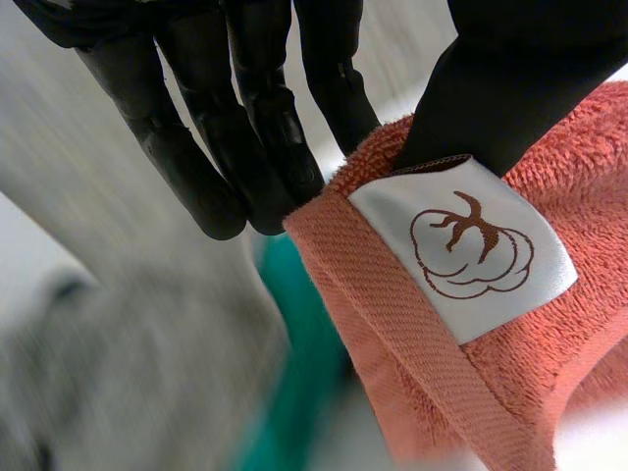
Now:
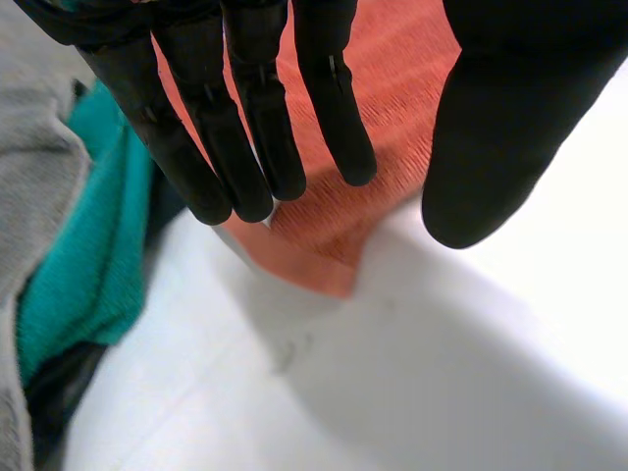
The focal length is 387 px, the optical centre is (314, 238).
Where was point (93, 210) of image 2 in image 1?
[292, 414]
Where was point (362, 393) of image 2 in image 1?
out of view
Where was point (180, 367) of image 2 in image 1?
out of view
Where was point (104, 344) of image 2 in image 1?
out of view
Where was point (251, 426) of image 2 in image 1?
out of view
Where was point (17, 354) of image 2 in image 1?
out of view
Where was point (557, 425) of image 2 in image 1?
out of view
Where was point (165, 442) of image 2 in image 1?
out of view
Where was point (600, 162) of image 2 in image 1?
out of view
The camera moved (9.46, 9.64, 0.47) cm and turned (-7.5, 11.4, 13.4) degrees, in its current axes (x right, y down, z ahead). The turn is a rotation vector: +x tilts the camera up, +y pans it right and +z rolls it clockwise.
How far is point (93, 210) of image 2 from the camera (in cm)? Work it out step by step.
In image 1: (292, 414)
Lens distortion: small
Without the rotation = (292, 414) rotated by (7.5, -11.4, -13.4) degrees = (252, 368)
Disparity in x = 252 - 93 = 159 px
Pixels from centre = 252 - 314 = -62 px
Depth = (focal length * move right - pixels from centre * move ahead) / disparity = (387 * 9.46 - (-62) * 0.47) / 159 = (3661.02 - (-29.14)) / 159 = 3690.16 / 159 = 23.2 cm
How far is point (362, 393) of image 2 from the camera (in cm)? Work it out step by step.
In image 1: out of view, so can't triangulate
Depth by eye: about 15.2 cm
